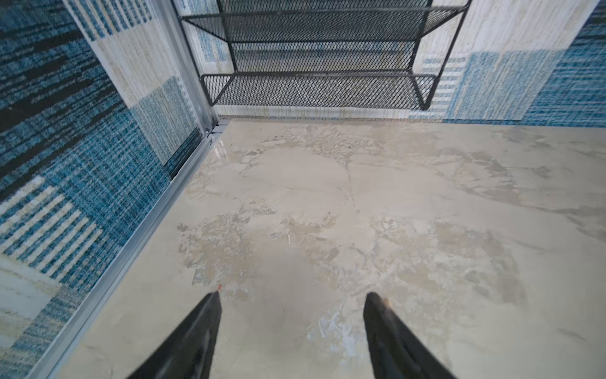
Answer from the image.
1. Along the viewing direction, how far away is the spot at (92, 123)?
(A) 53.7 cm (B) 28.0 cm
B
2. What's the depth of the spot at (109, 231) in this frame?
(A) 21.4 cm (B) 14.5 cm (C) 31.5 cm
C
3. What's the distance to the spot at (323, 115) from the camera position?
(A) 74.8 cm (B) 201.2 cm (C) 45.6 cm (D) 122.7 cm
C
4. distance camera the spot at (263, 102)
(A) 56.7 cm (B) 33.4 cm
B
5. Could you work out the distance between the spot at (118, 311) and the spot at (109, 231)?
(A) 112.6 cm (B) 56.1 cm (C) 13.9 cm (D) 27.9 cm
C
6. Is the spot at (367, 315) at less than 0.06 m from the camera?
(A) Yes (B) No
B
